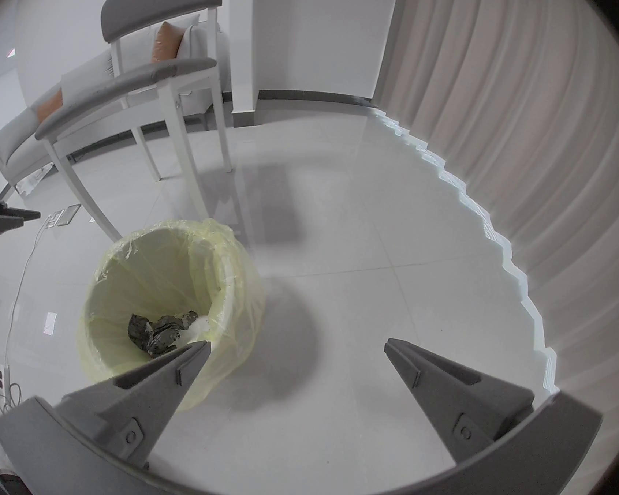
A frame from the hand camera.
**Question:** What depth would a depth sensor at the camera report for point <336, 133>?
**Answer:** approx. 1.077 m

**Question:** What's the range from the camera to point <361, 228>?
**Answer:** approx. 0.616 m

**Question:** Quick one: depth of point <253, 401>?
**Answer:** approx. 0.308 m

**Question:** Checking: how far is point <369, 111> from my camera right now?
**Answer:** approx. 1.566 m

**Question:** Which of point <397, 267> and point <269, 293> is at the front, depth-wise?
**Answer:** point <269, 293>

**Question:** depth of point <365, 104>
**Answer:** approx. 1.621 m

**Question:** distance from point <269, 293> to point <253, 401>?
**Answer:** approx. 0.245 m

**Question:** Based on this photo, what's the distance between point <397, 267> and point <365, 104>?
**Answer:** approx. 1.877 m

